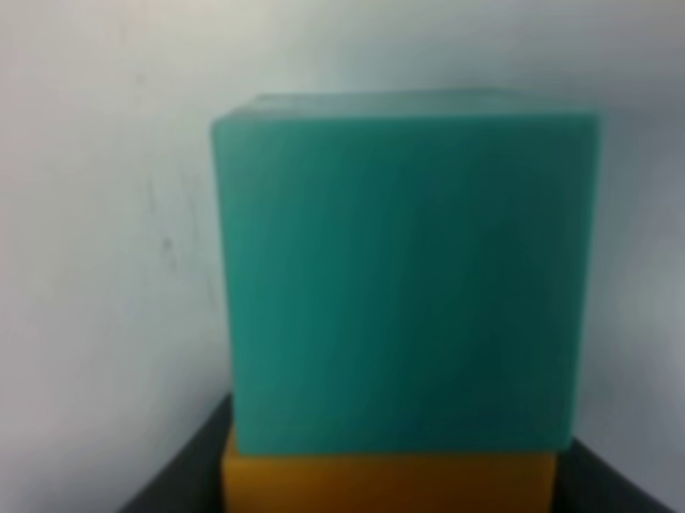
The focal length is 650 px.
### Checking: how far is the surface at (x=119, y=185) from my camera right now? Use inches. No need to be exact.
Around 5 in.

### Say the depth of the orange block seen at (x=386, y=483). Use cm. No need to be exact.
Around 9 cm.

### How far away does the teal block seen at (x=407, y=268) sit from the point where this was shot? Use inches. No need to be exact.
Around 3 in.

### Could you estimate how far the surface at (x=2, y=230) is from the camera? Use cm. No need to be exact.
Around 13 cm.

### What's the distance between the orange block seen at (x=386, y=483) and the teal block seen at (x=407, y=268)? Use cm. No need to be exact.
Around 3 cm.

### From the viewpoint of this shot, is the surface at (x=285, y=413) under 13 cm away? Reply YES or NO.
YES.

